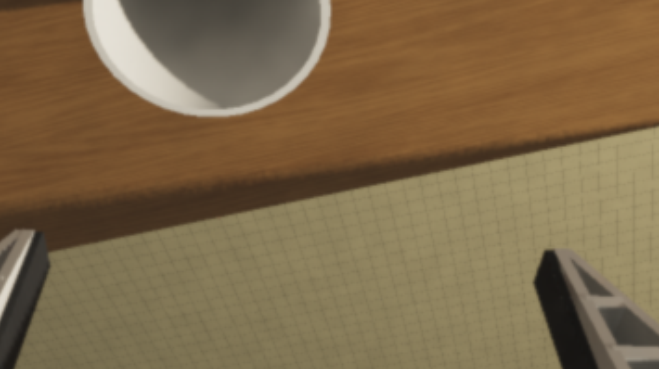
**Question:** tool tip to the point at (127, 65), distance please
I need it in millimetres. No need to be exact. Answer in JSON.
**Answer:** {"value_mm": 133}

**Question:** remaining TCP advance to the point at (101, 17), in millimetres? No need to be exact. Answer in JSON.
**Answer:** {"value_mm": 118}

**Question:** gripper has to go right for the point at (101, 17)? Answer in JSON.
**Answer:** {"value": false}

